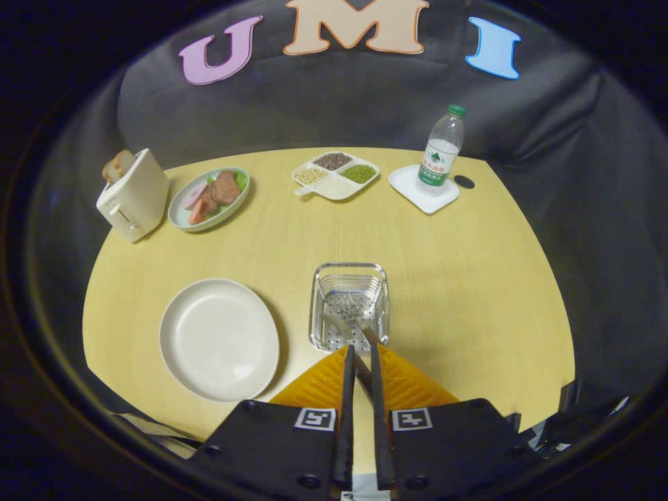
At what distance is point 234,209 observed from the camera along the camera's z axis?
44.4cm

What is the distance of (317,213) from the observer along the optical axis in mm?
442

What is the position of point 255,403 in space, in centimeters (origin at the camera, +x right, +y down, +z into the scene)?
(-3.5, 6.8, 6.6)

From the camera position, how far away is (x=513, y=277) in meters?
0.32

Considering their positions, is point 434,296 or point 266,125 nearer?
point 434,296

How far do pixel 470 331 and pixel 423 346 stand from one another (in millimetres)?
80

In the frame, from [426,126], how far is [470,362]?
0.69 m

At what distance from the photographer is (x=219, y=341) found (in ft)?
0.94

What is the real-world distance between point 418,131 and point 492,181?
0.932 ft

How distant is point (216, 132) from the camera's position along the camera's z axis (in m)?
0.60

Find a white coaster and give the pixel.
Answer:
(423, 189)

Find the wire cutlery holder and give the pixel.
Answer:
(349,306)

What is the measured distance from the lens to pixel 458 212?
1.384 ft

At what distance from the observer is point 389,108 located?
0.52m

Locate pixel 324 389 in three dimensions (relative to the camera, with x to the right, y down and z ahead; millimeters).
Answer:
(-7, 72, 86)

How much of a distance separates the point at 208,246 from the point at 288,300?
21.8 centimetres

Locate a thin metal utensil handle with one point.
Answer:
[361, 362]

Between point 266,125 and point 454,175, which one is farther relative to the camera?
point 266,125

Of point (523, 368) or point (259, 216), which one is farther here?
point (259, 216)

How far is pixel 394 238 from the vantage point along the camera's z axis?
1.288ft
